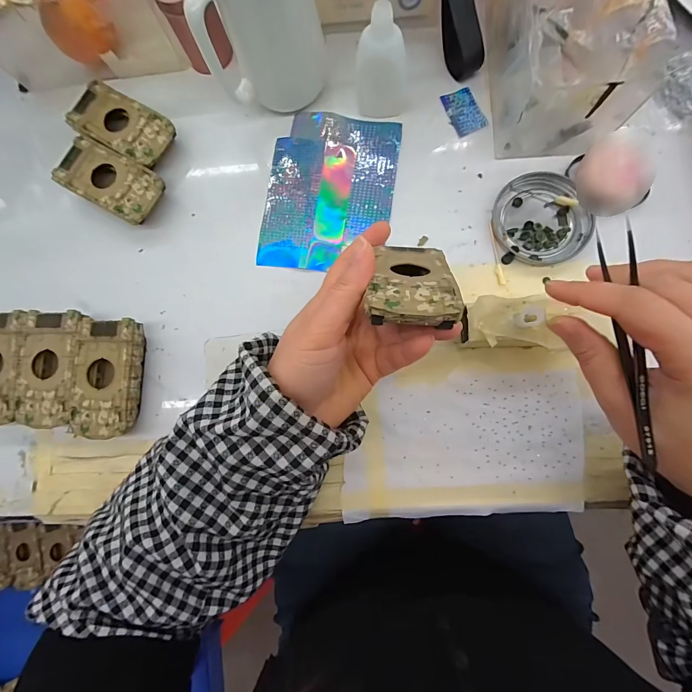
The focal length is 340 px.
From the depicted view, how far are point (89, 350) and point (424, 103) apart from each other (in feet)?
1.204

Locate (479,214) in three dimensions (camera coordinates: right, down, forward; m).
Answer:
(0.115, -0.114, 0.292)

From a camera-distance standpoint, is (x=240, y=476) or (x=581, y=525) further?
(x=581, y=525)

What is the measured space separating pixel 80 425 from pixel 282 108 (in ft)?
1.083

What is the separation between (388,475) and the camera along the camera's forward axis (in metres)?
0.269

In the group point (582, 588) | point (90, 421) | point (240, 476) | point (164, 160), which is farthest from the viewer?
point (582, 588)

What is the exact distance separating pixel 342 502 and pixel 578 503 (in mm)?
179

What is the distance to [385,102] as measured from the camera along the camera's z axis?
0.989 ft

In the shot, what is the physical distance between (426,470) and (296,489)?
0.115 m

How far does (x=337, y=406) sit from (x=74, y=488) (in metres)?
0.262

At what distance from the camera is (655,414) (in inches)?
6.68

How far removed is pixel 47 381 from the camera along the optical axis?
28.2 cm

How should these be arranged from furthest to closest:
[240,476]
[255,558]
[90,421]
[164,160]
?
[164,160] → [90,421] → [255,558] → [240,476]

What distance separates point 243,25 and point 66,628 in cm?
43.2

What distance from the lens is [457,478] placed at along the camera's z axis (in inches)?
10.46

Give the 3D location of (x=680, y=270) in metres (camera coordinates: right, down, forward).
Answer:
(0.172, -0.039, 0.173)

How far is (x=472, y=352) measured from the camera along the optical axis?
0.913 ft

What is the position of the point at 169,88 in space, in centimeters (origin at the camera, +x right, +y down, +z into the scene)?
(-18.5, -26.9, 35.4)

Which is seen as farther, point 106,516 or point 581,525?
point 581,525

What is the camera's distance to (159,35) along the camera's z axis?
0.305m

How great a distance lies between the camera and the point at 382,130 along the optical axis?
313mm

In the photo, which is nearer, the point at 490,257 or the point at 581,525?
the point at 490,257

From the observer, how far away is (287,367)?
18.7 cm
